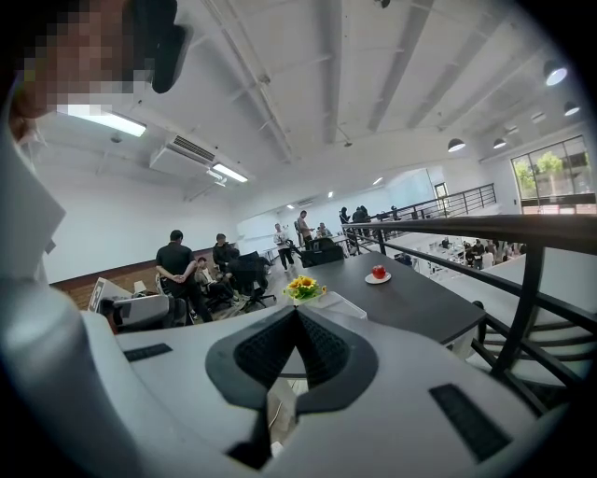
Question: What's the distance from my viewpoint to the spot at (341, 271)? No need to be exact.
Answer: 1.1 m

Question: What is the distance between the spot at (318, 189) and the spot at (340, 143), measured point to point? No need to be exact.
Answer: 1.7 m

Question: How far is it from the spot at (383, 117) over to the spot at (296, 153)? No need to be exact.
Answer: 2.8 m

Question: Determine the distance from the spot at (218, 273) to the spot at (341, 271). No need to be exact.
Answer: 3.4 m

